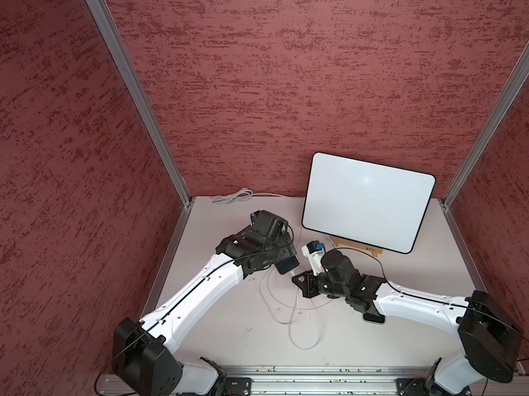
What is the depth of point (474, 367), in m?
0.477
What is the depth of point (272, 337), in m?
0.852
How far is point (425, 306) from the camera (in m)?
0.516
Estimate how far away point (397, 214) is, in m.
0.931
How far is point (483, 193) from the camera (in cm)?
103.3
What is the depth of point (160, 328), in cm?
42.0
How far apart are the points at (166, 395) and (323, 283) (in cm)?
40.0
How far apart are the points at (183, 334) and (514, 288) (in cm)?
97.2
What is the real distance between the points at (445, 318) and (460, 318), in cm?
2.6
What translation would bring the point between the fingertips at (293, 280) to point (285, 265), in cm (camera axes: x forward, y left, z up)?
-0.5, 2.2, 4.5
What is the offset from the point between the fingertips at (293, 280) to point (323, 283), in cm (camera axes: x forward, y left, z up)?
-10.6, -8.3, 1.2
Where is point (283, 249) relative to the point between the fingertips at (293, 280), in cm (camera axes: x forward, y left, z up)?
-10.1, 2.0, 10.0
